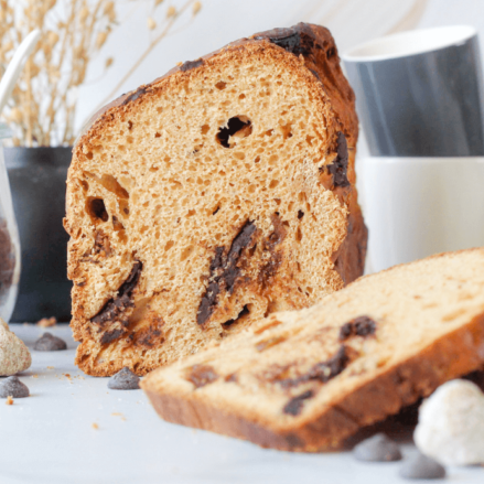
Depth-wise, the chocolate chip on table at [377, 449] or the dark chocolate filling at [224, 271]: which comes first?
The chocolate chip on table
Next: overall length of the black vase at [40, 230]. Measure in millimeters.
Approx. 84 millimeters
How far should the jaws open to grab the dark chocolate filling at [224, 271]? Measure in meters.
Approx. 0.012 meters
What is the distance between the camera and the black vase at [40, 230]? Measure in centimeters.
Approx. 56.2 centimeters
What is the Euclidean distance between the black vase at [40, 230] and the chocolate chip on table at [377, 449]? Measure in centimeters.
Approx. 26.7 centimeters
